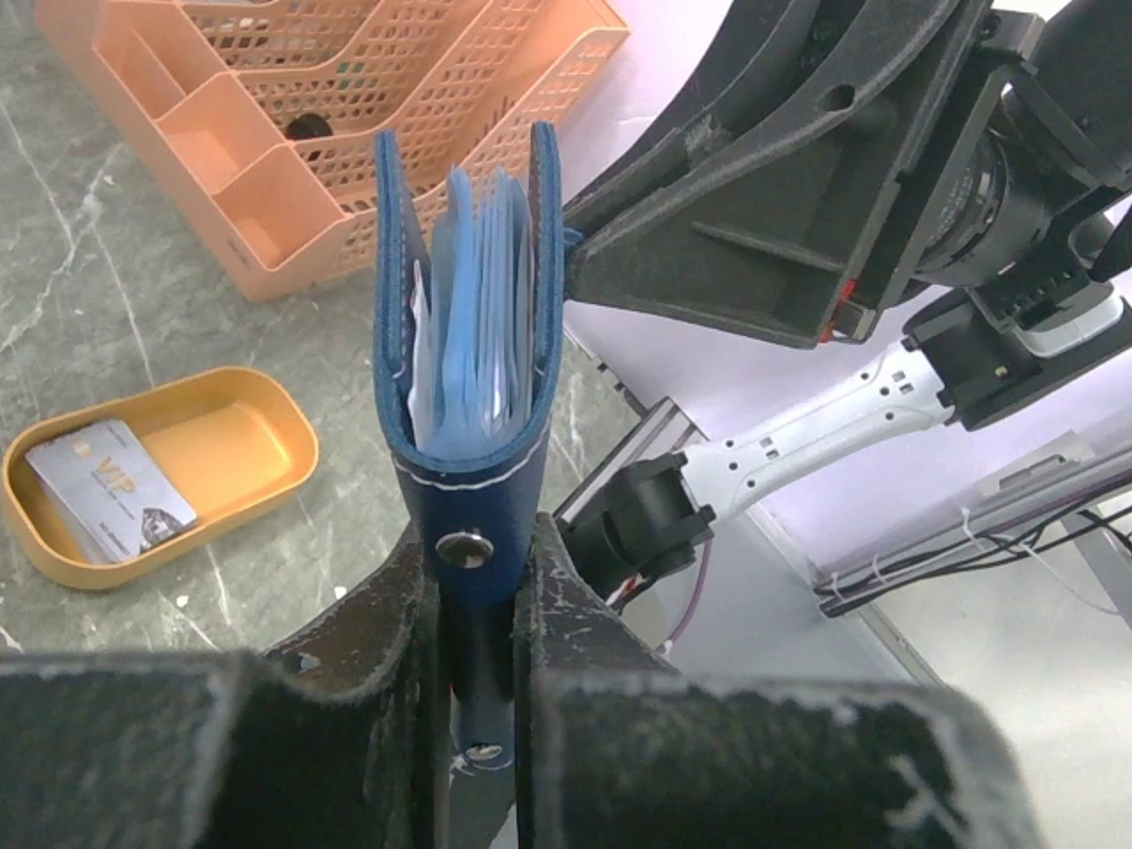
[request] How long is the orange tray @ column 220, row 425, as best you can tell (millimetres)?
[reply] 197
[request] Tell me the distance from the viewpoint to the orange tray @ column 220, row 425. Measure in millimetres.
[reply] 555
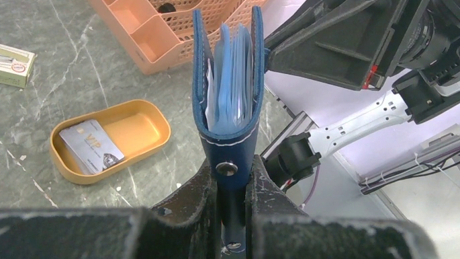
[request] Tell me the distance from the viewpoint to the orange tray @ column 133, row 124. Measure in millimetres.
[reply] 553
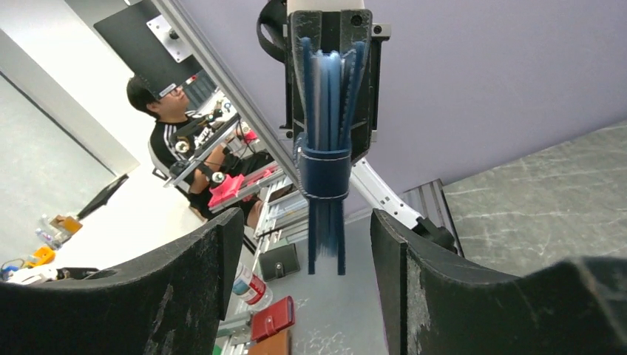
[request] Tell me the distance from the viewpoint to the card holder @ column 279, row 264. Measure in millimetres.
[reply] 845
